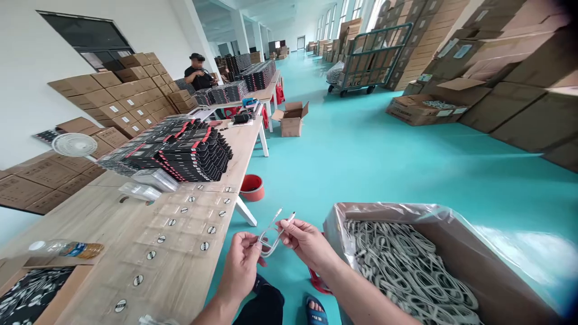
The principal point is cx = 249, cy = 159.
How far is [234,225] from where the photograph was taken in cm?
109.7

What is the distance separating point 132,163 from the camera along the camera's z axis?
2.739 ft

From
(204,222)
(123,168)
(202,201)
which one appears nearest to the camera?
(204,222)

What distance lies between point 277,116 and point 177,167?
1891 millimetres

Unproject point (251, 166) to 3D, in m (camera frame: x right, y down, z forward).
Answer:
(0.025, 0.114, 1.862)

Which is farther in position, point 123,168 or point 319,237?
point 123,168

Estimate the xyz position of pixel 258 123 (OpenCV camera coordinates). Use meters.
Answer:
(0.091, -0.476, 1.411)

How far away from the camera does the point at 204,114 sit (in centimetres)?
219.1

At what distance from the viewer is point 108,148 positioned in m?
2.259

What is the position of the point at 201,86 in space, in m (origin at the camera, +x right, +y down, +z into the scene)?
(-0.820, -1.674, 2.467)

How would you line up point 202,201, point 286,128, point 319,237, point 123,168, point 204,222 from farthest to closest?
point 286,128 → point 123,168 → point 202,201 → point 204,222 → point 319,237

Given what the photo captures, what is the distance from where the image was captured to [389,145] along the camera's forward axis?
1.839 meters

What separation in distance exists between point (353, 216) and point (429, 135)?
2.508 m

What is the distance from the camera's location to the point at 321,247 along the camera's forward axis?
270mm

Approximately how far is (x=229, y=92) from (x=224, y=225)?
7.251 ft

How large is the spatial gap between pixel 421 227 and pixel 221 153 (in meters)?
0.956

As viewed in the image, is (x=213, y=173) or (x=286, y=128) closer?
(x=213, y=173)

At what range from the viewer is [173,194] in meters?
0.853

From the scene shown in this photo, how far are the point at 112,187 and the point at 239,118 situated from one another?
1.302 metres

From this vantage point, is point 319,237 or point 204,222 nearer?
point 319,237

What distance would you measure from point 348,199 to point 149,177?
1.637 m

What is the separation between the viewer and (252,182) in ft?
4.644

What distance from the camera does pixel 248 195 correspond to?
1.461m
